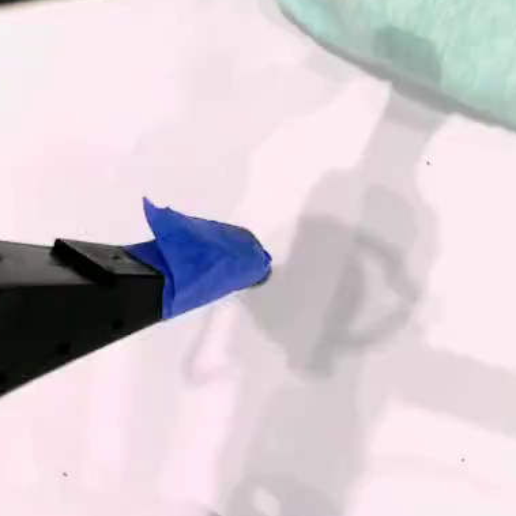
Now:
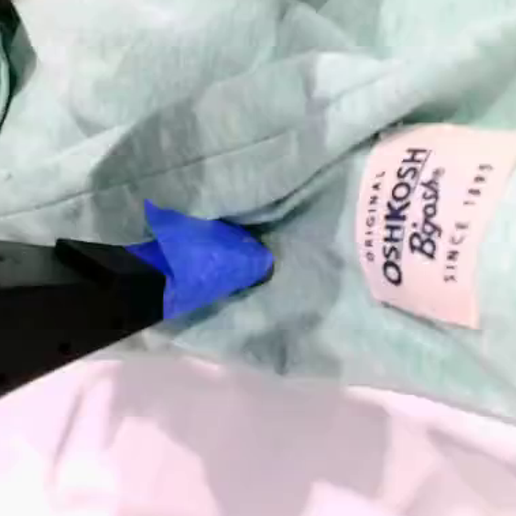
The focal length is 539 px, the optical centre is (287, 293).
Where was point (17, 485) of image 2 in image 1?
[224, 163]
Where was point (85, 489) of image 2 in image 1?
[300, 163]
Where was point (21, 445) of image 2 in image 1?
[232, 126]
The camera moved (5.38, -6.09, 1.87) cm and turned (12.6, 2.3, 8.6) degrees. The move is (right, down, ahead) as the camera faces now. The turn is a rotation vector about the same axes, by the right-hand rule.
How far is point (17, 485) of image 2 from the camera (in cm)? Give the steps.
In image 1: (224, 163)
Lens distortion: small
With the camera's turn undone = (224, 163) rotated by (-12.6, -2.3, -8.6) degrees = (194, 295)
Shift in y = 295 - 485 = -190 px
Pixels from centre = 295 - 293 = 2 px
Depth = (focal length * move down - pixels from centre * move ahead) / shift = (539 * (-6.09) - 2 * 1.87) / (-190) = (-3282.51 - 3.74) / (-190) = -3286.25 / (-190) = 17.3 cm
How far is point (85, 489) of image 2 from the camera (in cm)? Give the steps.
In image 1: (300, 163)
Lens distortion: small
With the camera's turn undone = (300, 163) rotated by (-12.6, -2.3, -8.6) degrees = (268, 285)
Shift in y = 285 - 489 = -204 px
Pixels from centre = 285 - 293 = -8 px
Depth = (focal length * move down - pixels from centre * move ahead) / shift = (539 * (-6.09) - (-8) * 1.87) / (-204) = (-3282.51 - (-14.96)) / (-204) = -3267.55 / (-204) = 16.0 cm
